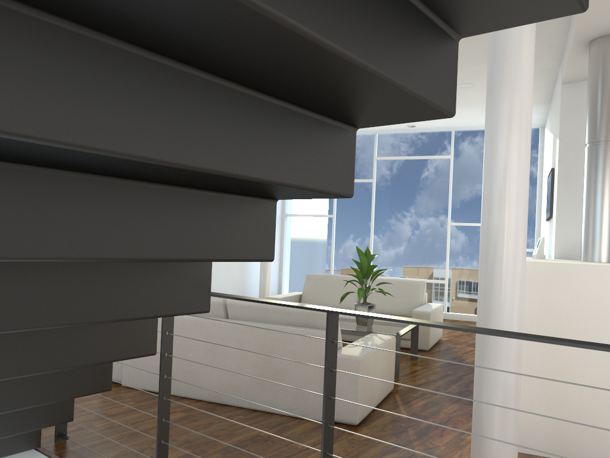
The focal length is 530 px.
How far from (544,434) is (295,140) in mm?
1918

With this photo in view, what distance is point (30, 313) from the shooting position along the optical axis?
3.79ft

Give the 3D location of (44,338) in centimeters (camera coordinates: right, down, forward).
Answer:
(-70, 26, 143)

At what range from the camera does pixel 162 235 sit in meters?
1.13

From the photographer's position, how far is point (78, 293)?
124 cm

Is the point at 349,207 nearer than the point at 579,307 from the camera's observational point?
No

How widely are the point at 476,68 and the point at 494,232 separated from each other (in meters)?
3.16

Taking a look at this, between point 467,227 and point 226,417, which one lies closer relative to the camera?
point 226,417

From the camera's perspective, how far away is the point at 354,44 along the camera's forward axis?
0.80m

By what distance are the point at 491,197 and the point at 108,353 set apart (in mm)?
1303

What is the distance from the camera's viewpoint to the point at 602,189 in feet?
10.3

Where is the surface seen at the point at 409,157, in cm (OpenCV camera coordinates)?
(138, -112, 696)

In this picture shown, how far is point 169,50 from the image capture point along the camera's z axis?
793mm

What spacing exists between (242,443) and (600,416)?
1.52 m

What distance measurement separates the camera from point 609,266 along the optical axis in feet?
7.28

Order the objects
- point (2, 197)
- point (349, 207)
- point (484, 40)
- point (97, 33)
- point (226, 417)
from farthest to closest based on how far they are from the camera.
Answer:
point (349, 207) → point (484, 40) → point (226, 417) → point (2, 197) → point (97, 33)

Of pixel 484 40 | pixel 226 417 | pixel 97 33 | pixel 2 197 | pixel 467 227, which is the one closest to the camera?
pixel 97 33

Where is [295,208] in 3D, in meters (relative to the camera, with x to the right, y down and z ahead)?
(-0.14, -0.49, 7.58)

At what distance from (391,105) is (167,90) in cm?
44

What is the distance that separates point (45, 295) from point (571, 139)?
398 cm

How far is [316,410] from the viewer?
2619mm

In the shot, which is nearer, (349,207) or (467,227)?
(467,227)

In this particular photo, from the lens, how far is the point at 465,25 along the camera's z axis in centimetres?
105
